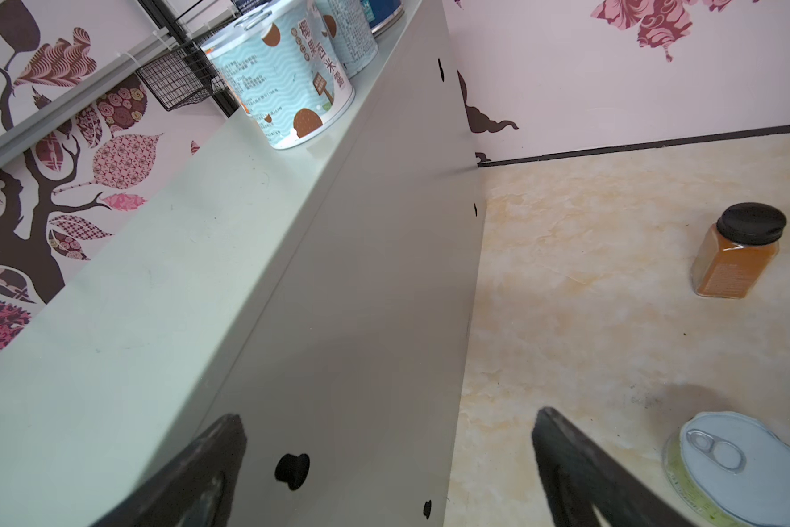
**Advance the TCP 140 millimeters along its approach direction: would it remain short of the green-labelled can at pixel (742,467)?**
no

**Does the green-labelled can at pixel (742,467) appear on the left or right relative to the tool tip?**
Right for the green-labelled can at pixel (742,467).

